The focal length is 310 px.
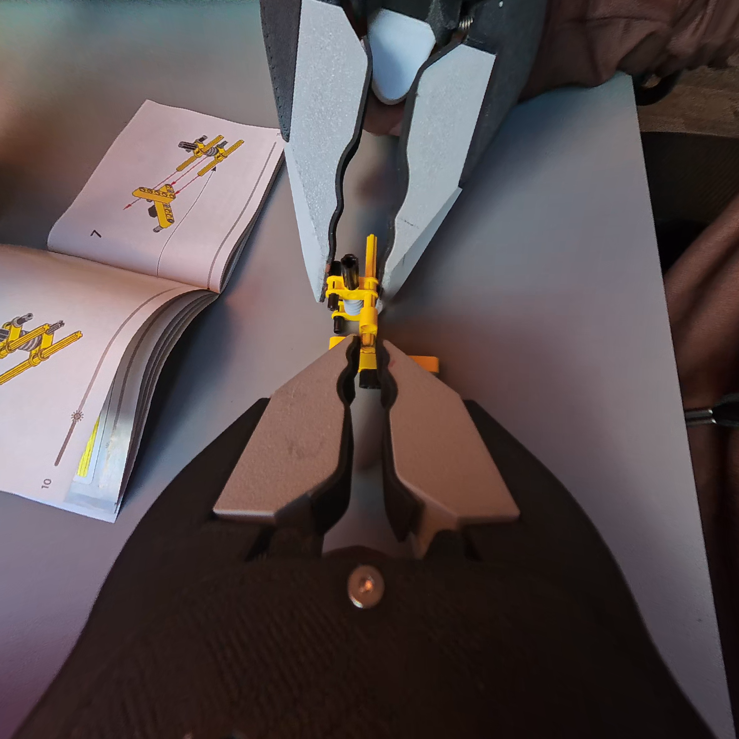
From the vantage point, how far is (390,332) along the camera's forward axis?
16.5 cm

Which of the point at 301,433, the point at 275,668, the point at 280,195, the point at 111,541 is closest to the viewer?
the point at 275,668

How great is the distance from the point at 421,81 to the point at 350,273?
0.071 meters

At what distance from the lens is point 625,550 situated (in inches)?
5.42

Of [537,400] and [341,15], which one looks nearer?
[341,15]

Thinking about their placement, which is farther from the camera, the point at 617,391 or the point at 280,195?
the point at 280,195

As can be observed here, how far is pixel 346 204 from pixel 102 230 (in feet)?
0.450

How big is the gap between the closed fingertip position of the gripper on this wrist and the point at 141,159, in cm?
18.5

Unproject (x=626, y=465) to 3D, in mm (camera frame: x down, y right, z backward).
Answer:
(46, 123, -148)

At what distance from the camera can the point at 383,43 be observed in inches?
4.76

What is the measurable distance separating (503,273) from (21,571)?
26.7cm

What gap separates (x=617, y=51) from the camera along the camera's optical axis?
0.196 m

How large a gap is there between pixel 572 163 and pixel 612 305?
102mm

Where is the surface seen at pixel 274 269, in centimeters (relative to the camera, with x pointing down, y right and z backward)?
(-5.6, -5.3, -17.5)

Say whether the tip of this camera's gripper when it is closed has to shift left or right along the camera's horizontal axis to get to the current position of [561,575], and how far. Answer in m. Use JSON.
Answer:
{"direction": "right", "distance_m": 0.034}

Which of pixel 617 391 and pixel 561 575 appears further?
pixel 617 391

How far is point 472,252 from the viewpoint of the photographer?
0.590 ft

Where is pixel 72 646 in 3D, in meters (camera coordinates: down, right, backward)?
(0.111, -0.119, -0.124)

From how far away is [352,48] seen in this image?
10.6 centimetres

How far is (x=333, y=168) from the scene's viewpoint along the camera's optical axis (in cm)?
12.1

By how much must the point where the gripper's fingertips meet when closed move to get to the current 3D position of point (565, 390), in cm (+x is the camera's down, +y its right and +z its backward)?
(2.5, 10.0, -0.6)

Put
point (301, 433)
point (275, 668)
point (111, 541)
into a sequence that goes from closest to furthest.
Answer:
point (275, 668)
point (301, 433)
point (111, 541)

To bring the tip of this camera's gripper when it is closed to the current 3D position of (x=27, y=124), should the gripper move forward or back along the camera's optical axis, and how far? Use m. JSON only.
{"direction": "forward", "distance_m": 0.047}

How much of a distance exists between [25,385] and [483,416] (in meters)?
0.160

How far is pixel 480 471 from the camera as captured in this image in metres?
0.073

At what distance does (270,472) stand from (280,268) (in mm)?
133

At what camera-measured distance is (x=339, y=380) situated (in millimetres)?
103
